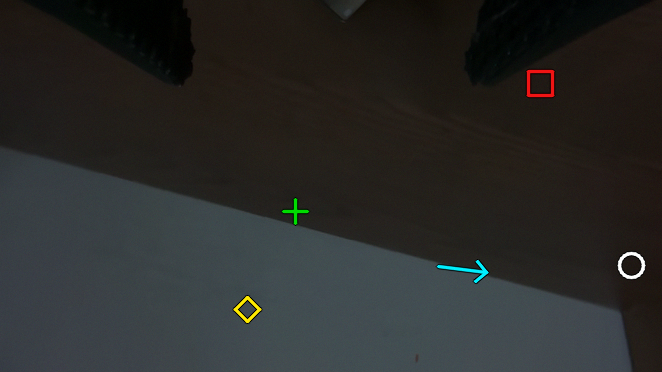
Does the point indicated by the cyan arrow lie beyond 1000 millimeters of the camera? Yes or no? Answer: No.
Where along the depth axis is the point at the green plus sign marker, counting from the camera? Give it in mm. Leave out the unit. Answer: 572
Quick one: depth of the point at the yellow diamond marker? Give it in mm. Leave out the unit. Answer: 543
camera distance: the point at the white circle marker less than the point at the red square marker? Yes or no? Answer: No.
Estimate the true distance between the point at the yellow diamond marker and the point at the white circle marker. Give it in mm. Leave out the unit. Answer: 559
